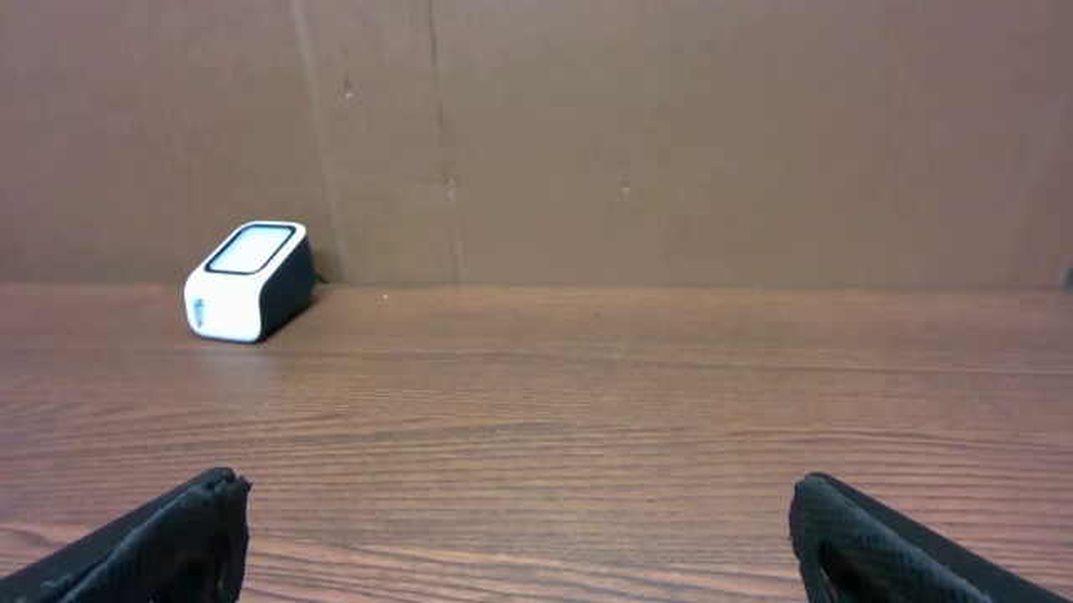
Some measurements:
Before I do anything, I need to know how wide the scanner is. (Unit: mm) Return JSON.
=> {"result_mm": 145}
